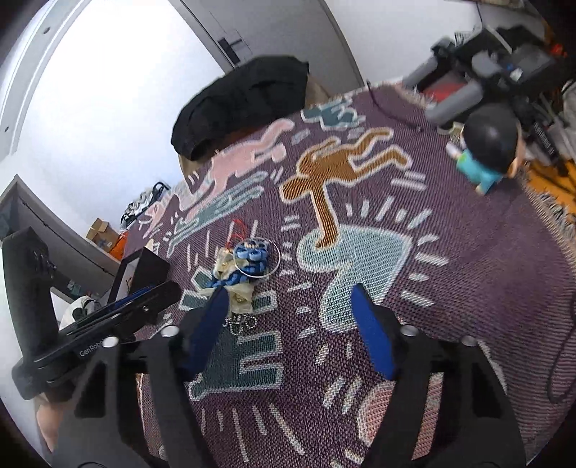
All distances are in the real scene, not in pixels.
[INFO] dist the spot at 394,57 to the spot at 417,228: 1.150 m
[INFO] the spot at 417,228 range from camera: 0.181 m
[INFO] nearest to cam (the spot at 310,334|the spot at 122,153): The spot at 310,334
[INFO] the spot at 377,210 range from camera: 0.215 m
